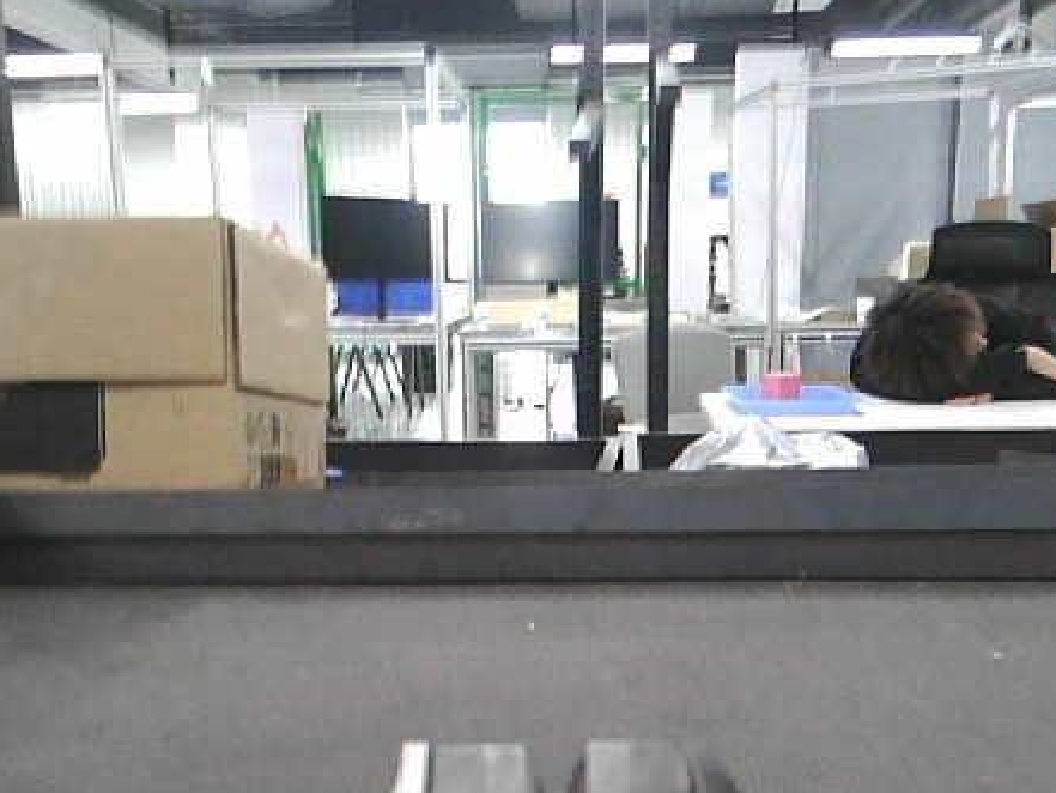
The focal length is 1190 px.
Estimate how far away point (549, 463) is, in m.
1.72
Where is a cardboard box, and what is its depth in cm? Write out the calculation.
Position in the image: (187, 324)
Edges: (58, 221), (58, 487)
Size in the image = 487 − 221 = 266 px
Actual size ≈ 20.7 cm
Distance from the camera = focal length × actual size / size in the image = 1190 × 20.7 / 266 = 92.6 cm
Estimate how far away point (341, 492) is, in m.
0.93
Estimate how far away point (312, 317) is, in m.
1.10
